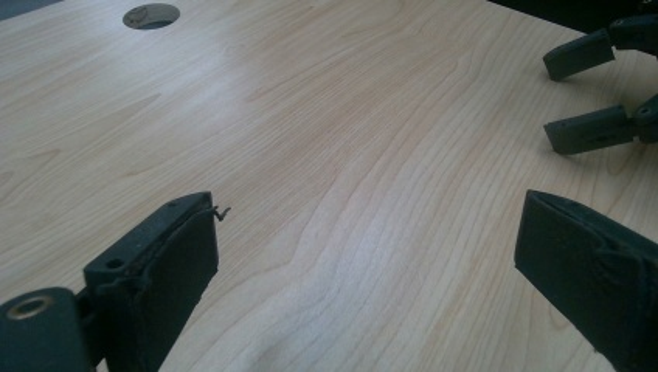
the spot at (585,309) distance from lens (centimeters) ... 7.1
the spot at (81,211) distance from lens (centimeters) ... 17.9
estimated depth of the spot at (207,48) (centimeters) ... 27.7
